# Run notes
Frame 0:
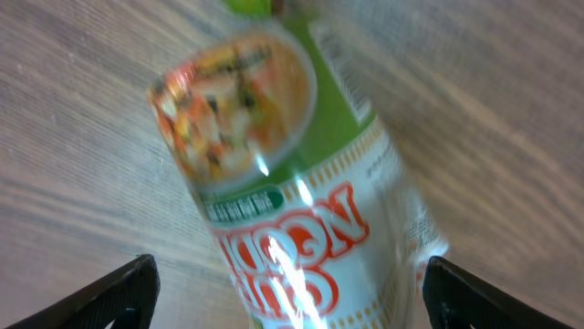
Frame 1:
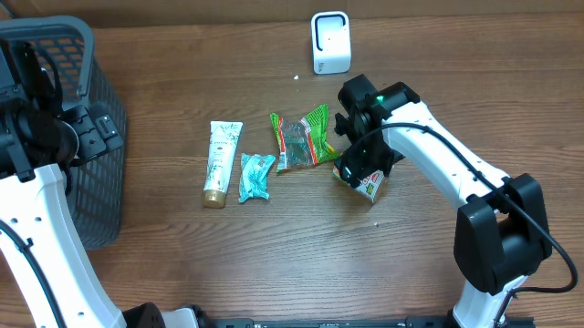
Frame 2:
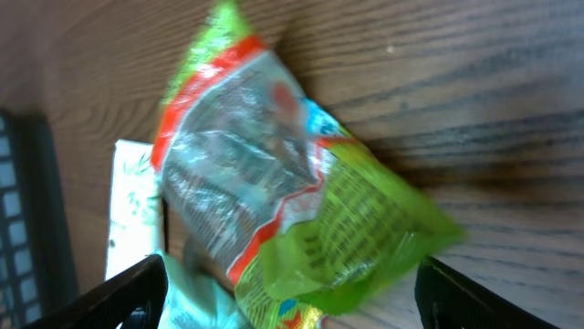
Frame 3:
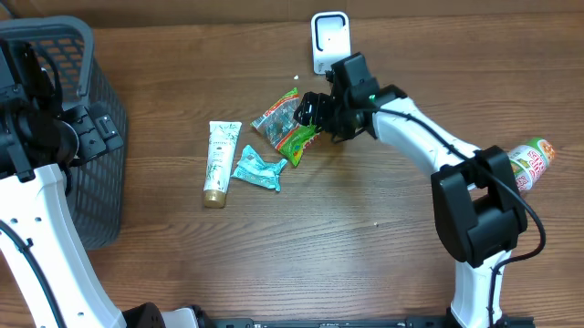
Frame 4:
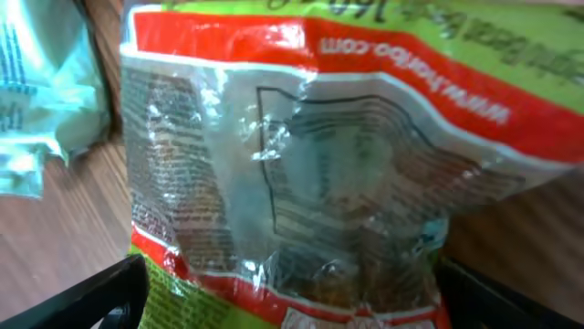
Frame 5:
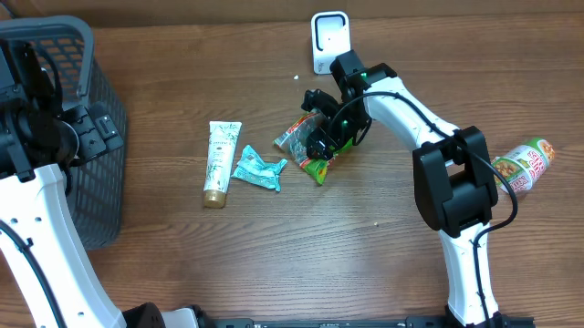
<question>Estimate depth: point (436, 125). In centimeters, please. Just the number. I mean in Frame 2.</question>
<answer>12.5</answer>
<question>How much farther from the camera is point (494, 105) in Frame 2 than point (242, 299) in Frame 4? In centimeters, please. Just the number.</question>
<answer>3.1</answer>
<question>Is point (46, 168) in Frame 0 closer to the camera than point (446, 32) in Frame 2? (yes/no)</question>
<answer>No.</answer>
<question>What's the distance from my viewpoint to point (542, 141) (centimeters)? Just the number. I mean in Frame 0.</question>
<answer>15.5</answer>
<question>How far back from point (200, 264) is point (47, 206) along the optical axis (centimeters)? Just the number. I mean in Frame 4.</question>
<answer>9.0</answer>
